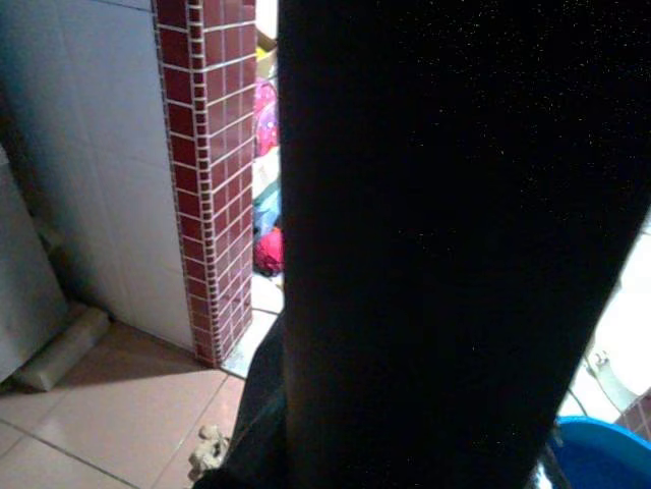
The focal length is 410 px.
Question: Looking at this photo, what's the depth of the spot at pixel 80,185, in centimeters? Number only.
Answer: 75.9

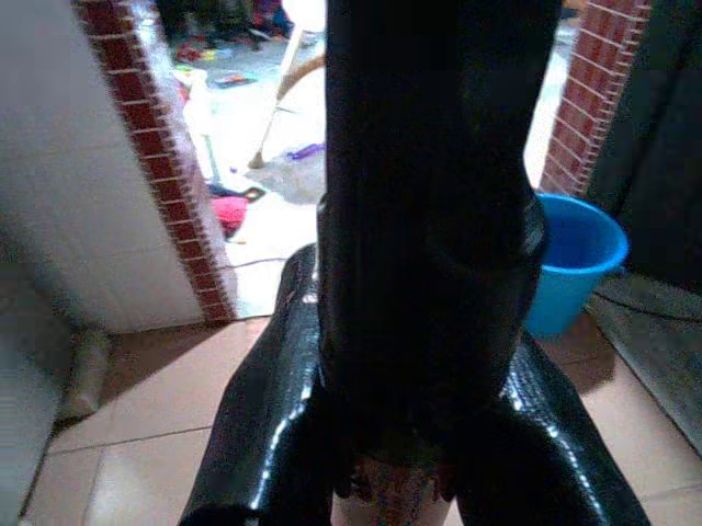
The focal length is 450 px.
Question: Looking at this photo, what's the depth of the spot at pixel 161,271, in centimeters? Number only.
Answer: 97.5

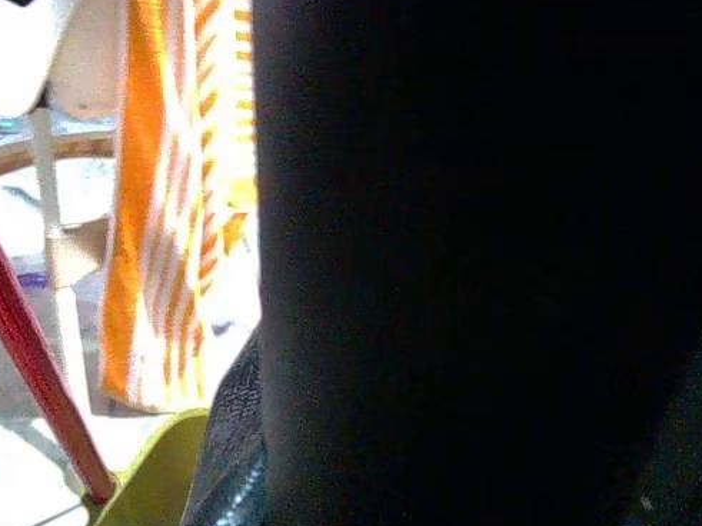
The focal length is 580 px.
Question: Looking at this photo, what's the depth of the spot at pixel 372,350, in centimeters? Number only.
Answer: 6.5

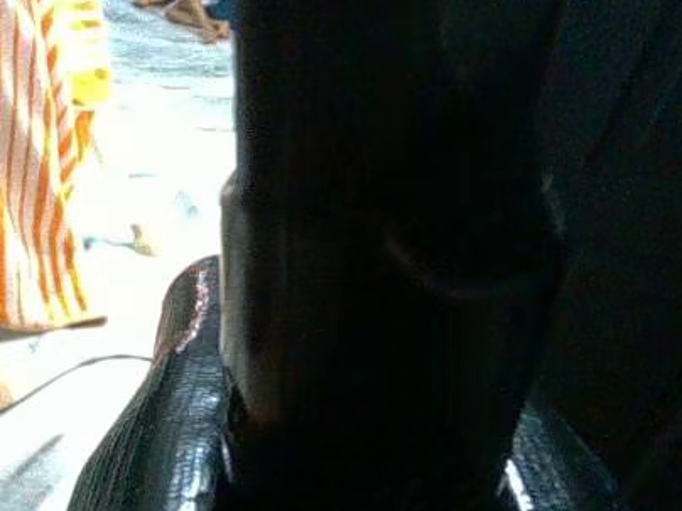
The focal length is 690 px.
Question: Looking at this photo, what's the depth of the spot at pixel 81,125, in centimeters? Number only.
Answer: 116.8

